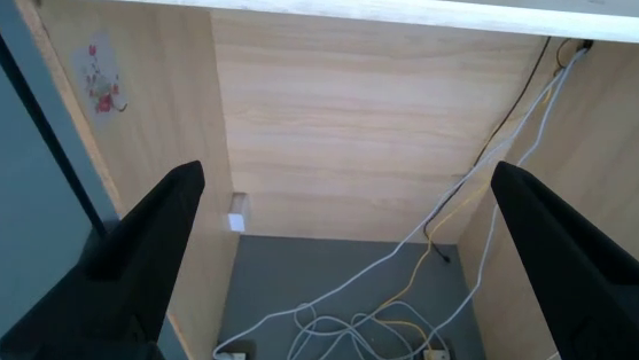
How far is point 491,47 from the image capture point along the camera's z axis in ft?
2.691

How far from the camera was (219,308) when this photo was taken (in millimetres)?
1049

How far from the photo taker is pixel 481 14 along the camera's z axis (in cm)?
26.6

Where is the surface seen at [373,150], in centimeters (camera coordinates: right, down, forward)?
(14.5, -7.4, 101.9)

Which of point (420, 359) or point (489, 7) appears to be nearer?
point (489, 7)

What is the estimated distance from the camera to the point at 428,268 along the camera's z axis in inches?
48.31

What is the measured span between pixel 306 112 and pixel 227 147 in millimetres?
230

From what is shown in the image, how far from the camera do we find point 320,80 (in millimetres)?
878

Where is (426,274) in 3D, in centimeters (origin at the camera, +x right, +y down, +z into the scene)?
(34.0, 30.1, 121.2)

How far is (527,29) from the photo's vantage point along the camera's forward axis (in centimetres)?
27.3

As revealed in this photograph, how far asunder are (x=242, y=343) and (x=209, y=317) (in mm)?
177

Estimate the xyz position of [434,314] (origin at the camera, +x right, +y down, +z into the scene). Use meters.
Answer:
(0.342, 0.401, 1.133)

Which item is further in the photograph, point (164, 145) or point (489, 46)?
point (489, 46)

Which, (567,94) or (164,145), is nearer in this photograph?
(164,145)

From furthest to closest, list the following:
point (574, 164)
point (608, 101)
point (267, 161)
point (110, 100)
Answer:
1. point (267, 161)
2. point (574, 164)
3. point (608, 101)
4. point (110, 100)

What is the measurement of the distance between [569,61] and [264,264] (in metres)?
0.945

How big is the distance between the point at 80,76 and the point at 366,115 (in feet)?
2.194

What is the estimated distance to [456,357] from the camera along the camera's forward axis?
106.3 centimetres

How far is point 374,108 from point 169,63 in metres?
0.497

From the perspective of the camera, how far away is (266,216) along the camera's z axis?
1.199 m

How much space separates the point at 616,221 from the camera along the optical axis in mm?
677

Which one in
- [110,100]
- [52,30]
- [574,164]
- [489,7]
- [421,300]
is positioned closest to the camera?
[489,7]

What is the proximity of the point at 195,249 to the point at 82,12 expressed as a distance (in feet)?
1.651
